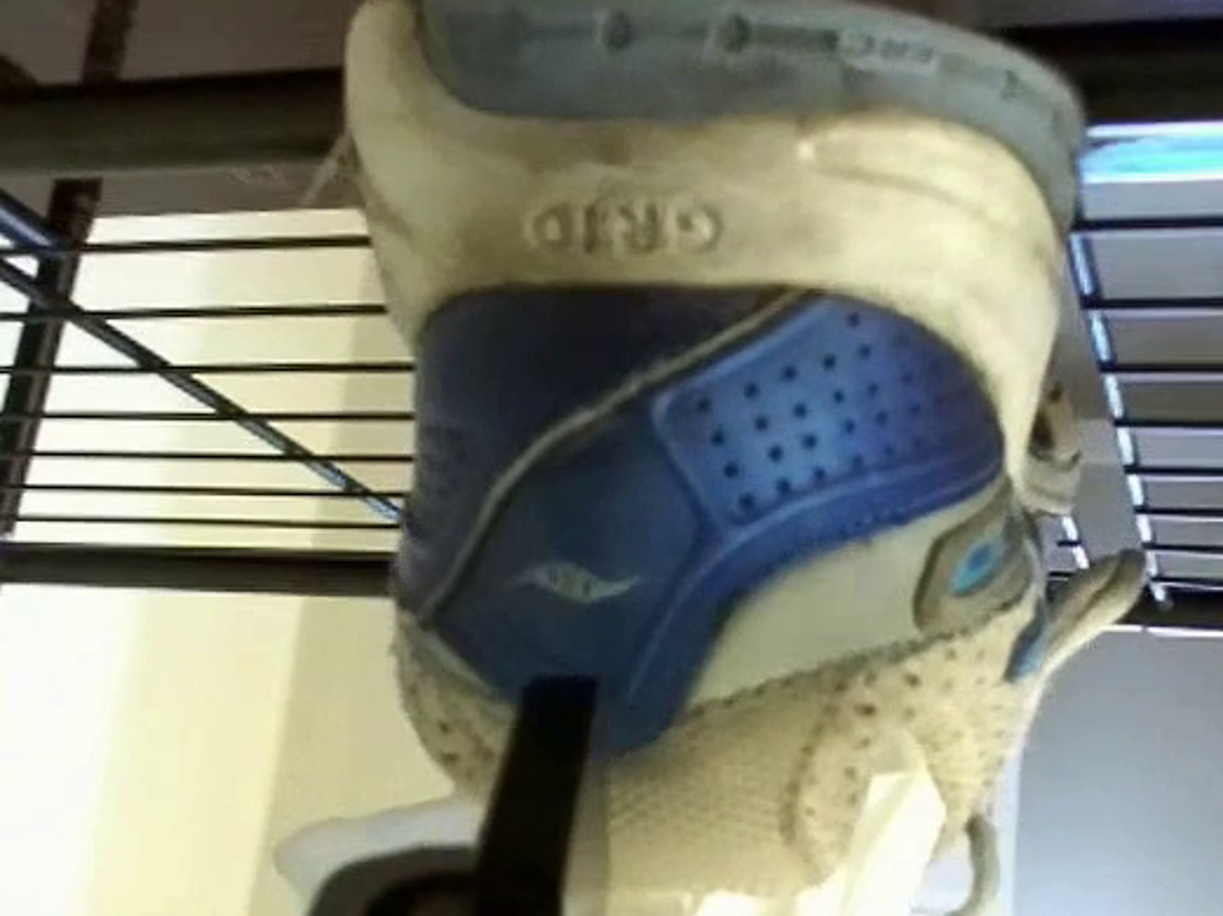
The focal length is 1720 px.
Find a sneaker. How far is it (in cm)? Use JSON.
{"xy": [714, 182], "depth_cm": 16.9}
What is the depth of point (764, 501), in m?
0.17
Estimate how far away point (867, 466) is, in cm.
17.6
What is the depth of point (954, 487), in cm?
18.5
